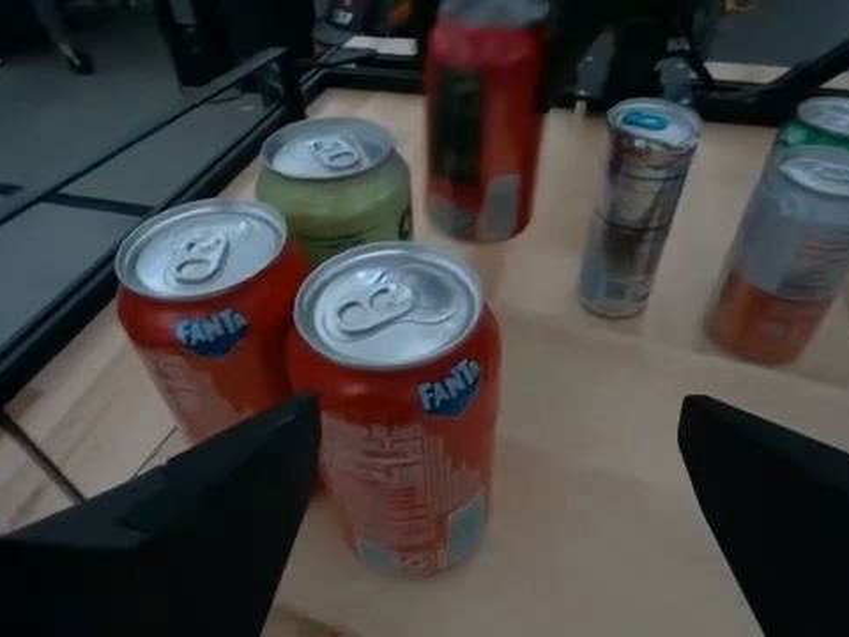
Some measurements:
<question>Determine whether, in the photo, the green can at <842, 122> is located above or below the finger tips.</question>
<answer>Above</answer>
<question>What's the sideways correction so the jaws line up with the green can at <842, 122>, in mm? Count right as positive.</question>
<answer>220</answer>
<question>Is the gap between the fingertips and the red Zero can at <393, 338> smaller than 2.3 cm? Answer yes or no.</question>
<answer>No</answer>
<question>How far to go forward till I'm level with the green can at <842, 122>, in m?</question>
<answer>0.263</answer>
